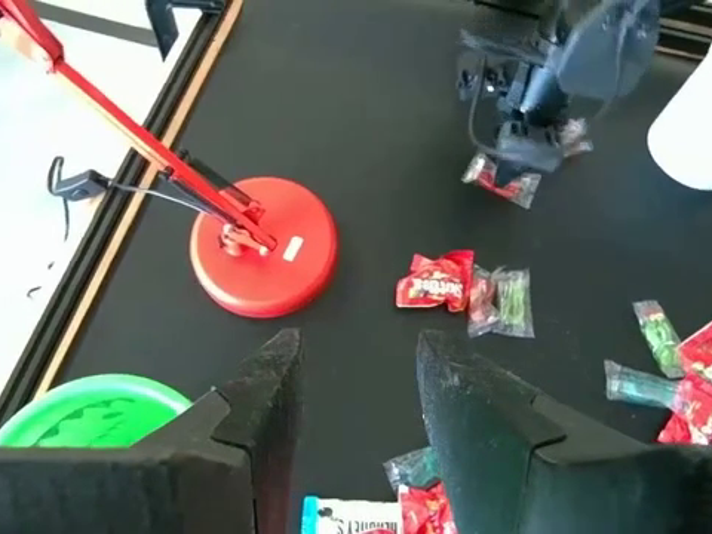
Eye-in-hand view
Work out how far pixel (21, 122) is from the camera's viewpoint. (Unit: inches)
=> 59.3
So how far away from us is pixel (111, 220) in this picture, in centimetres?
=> 48.6
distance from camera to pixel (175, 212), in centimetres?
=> 50.6
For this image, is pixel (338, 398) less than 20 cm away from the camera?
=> No.
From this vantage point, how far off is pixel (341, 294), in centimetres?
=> 48.9
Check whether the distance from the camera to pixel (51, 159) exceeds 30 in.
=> Yes.
